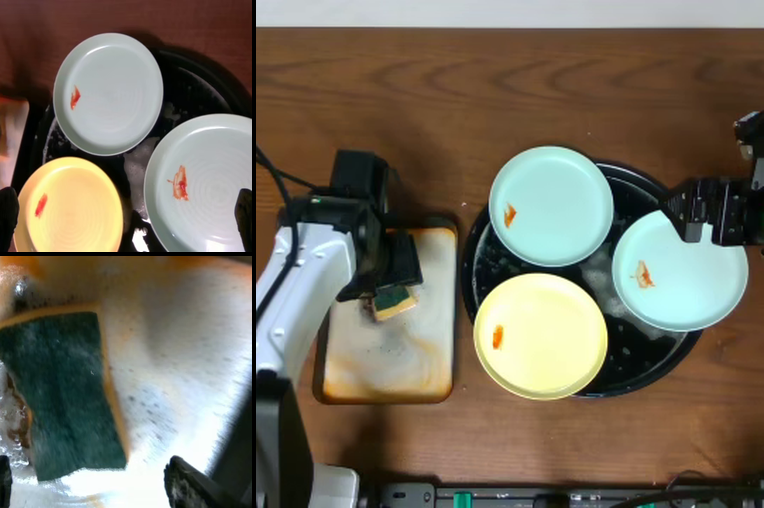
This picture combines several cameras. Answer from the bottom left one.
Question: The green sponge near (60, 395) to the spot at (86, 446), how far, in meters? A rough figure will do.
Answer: About 0.03 meters

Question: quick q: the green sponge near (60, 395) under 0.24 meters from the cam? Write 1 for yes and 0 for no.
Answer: 1

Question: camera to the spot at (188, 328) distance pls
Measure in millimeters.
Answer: About 135 millimeters

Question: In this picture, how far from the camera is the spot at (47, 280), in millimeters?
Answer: About 114 millimeters

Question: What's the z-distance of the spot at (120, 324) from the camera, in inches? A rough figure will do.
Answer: About 5 inches

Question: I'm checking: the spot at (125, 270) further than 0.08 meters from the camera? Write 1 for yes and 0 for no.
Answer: 1

